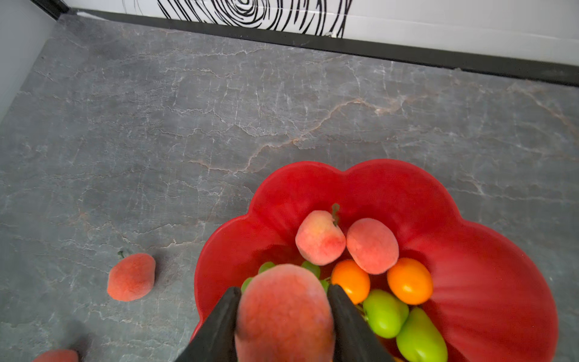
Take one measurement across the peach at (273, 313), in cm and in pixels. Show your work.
Actual size: about 3.6 cm
Edges: (237, 313), (331, 313)
Size in pixels = 331 - 237 = 94 px
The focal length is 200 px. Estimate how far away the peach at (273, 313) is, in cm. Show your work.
Distance from the camera = focal length * actual size / size in pixels = 200 * 3.6 / 94 = 7.7 cm
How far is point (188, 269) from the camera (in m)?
0.230
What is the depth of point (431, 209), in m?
0.155
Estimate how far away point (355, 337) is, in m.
0.063
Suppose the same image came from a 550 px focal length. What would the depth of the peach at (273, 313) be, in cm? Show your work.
Distance from the camera = focal length * actual size / size in pixels = 550 * 3.6 / 94 = 21.1 cm
